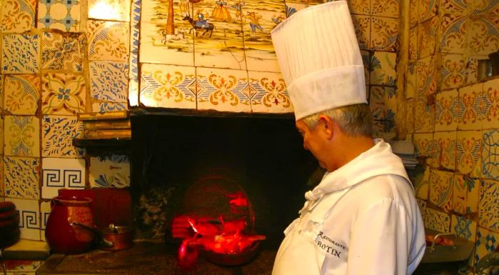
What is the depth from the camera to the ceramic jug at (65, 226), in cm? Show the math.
Edge pixels: (69, 197), (69, 253)
True size across the line of sight ≈ 26.0 cm
Size in pixels = 253 - 197 = 56 px
Focal length ≈ 350 px
Distance from the camera = focal length * true size / size in pixels = 350 * 26.0 / 56 = 162.5 cm
